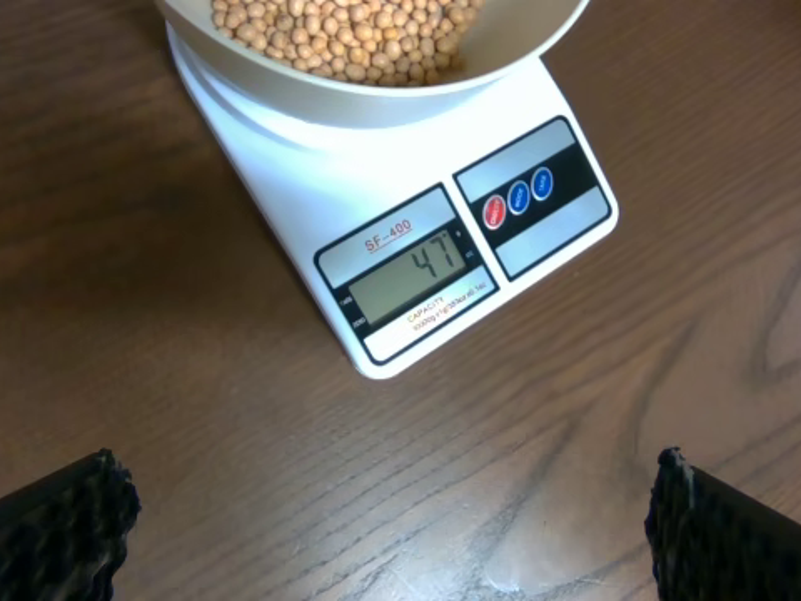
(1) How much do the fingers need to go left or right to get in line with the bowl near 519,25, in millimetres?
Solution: 44 to the right
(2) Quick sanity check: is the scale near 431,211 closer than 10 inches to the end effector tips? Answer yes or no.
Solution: yes
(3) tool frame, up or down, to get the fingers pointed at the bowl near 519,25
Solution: up
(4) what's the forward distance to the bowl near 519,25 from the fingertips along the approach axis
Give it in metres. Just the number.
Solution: 0.139
